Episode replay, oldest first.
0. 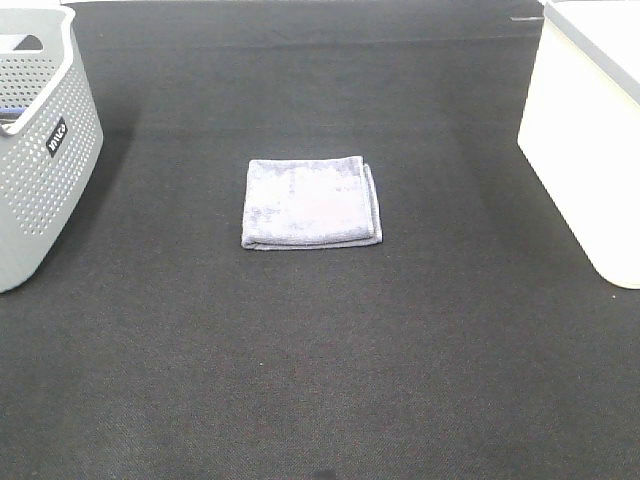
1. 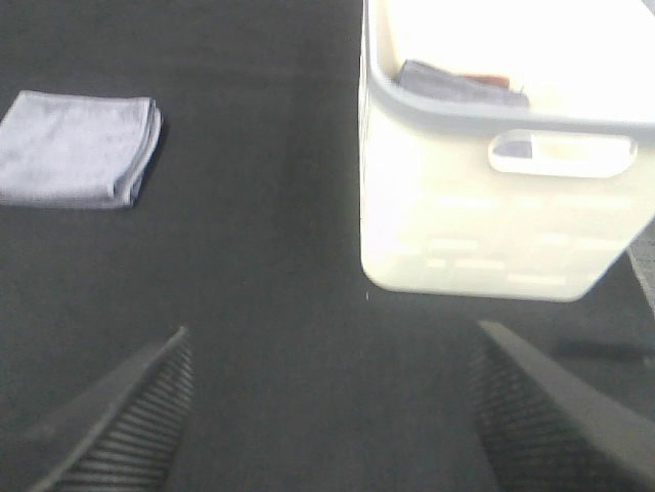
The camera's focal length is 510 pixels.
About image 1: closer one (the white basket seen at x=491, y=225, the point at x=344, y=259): white basket seen at x=491, y=225
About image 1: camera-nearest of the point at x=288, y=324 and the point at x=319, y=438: point at x=319, y=438
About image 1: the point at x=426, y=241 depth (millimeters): 414
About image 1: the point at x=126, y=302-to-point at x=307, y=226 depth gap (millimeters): 69
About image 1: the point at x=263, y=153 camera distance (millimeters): 591
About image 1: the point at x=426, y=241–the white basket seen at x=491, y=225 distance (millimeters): 52
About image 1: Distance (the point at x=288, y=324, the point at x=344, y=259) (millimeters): 89
